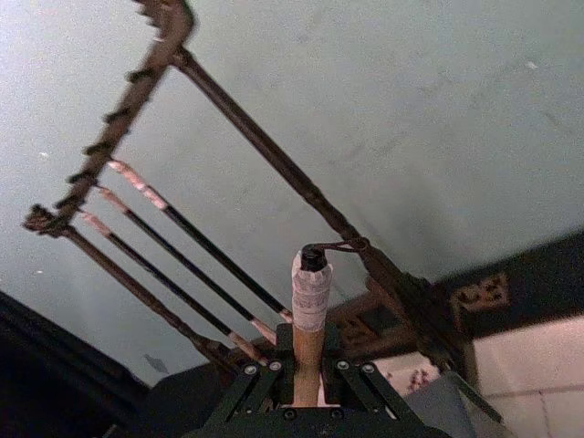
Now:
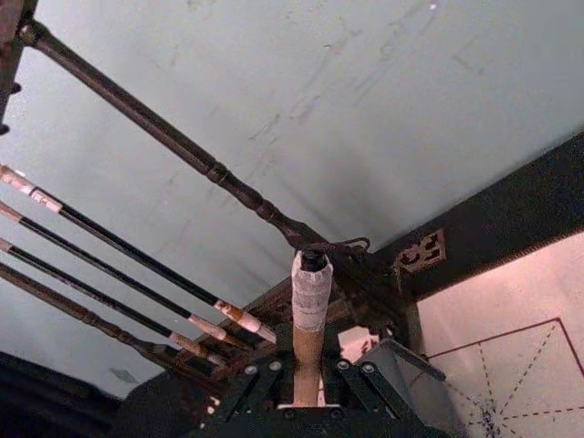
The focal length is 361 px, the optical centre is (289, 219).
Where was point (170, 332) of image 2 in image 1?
[229, 331]
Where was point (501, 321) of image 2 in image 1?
[566, 374]
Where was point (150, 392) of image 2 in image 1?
[180, 384]
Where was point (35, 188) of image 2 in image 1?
[146, 186]
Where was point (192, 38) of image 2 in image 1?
[296, 68]
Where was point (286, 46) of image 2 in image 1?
[383, 84]
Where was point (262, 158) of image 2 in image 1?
[337, 181]
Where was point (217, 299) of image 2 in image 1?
[283, 308]
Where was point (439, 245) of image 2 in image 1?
[501, 289]
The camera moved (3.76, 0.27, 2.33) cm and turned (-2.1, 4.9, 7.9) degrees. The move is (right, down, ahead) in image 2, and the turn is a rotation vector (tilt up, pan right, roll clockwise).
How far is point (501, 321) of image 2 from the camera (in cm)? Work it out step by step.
Match in image 1: (566, 374)
Lens distortion: small
With the camera's turn undone = (566, 374) rotated by (2.1, -4.9, -7.9) degrees = (533, 315)
Parallax in x = 533 − 501 = 32 px
Pixels from centre = 533 − 289 = 244 px
Depth = (focal length × move right − pixels from centre × move ahead) / parallax = (361 × 3.76 − 244 × 2.33) / 32 = (1357.36 − 568.52) / 32 = 788.84 / 32 = 24.7 cm
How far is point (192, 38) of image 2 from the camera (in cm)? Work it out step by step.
Match in image 1: (296, 68)
Lens distortion: small
With the camera's turn undone = (296, 68) rotated by (2.1, -4.9, -7.9) degrees = (243, 54)
Parallax in x = 243 − 192 = 51 px
Pixels from centre = 243 − 289 = -46 px
Depth = (focal length × move right − pixels from centre × move ahead) / parallax = (361 × 3.76 − (-46) × 2.33) / 51 = (1357.36 − (-107.18)) / 51 = 1464.54 / 51 = 28.7 cm
